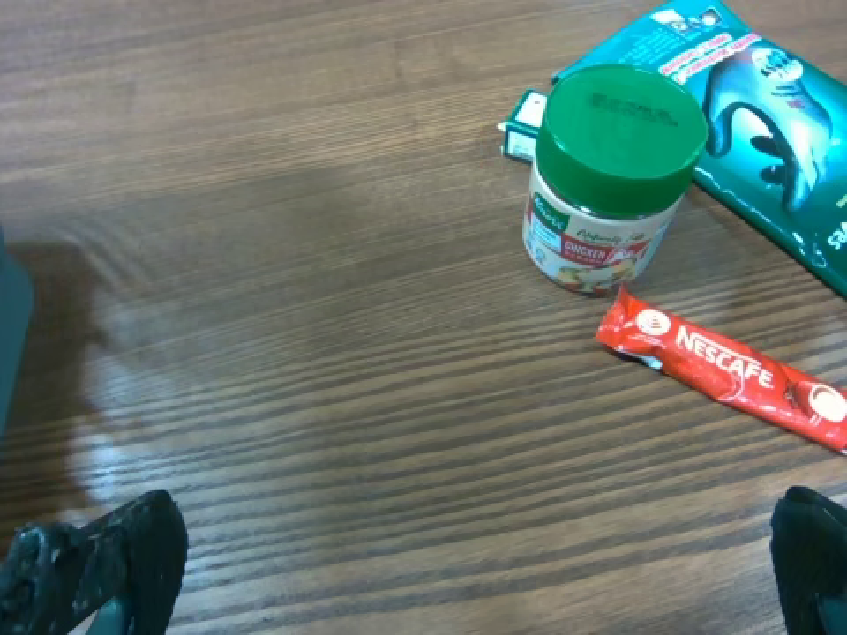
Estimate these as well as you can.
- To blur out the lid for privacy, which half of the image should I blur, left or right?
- right
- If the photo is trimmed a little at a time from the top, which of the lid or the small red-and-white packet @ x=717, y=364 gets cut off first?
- the lid
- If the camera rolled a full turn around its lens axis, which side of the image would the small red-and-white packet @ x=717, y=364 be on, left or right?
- right
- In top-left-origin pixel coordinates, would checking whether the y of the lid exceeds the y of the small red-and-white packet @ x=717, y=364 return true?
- no
